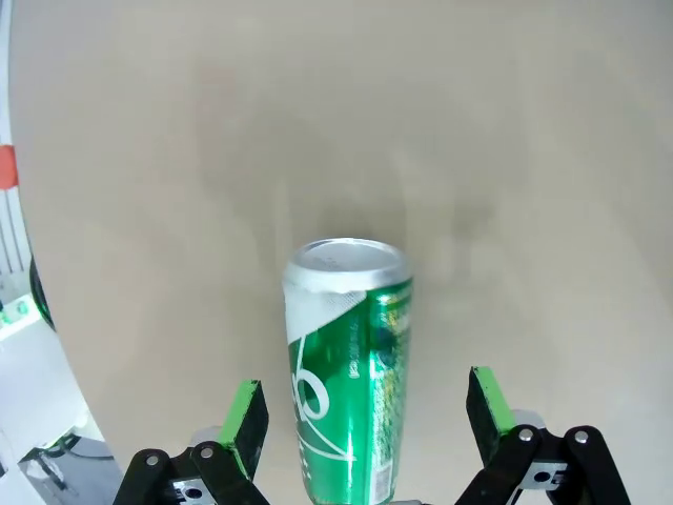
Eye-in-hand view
Does point (620, 267) lie beyond 30 centimeters of the camera?
Options: No | Yes
=> No
From where this photo was taken, how far away is point (171, 260)?
Options: 10.8 centimeters | 6.8 centimeters | 17.1 centimeters | 26.9 centimeters
=> 17.1 centimeters
Point (646, 432) — depth?
Options: 16.9 centimeters | 3.7 centimeters | 7.9 centimeters | 1.7 centimeters
=> 16.9 centimeters
Estimate how far from the lens point (501, 34) is.
Options: 19.6 centimeters | 29.4 centimeters | 13.0 centimeters
=> 13.0 centimeters
what is distance of point (586, 167) to the camera
Options: 6.7 centimeters | 9.7 centimeters | 20.2 centimeters | 14.0 centimeters
=> 14.0 centimeters
Point (107, 144) — depth?
Options: 68.8 centimeters | 42.2 centimeters | 25.9 centimeters | 15.9 centimeters
=> 15.9 centimeters
